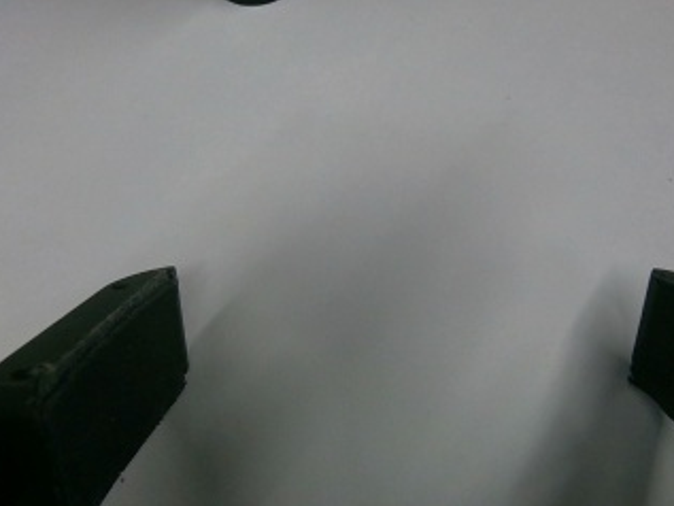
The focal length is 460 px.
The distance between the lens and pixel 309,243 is 117 mm.
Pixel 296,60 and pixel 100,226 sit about 75 mm from each other.
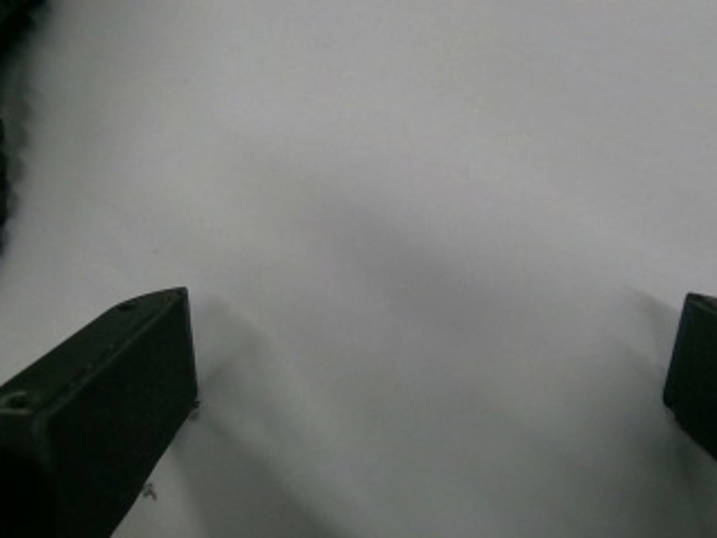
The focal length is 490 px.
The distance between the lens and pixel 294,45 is 153 mm.
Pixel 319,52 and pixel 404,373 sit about 102 mm from each other.
